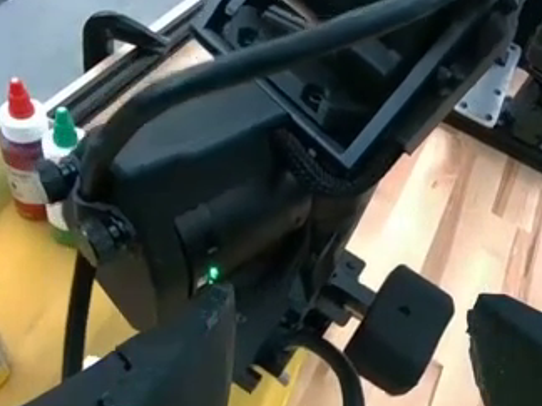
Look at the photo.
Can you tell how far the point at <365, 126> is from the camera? Roughly 6.5in
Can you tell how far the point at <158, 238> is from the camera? Roughly 5.9in
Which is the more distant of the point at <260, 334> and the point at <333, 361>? The point at <333, 361>
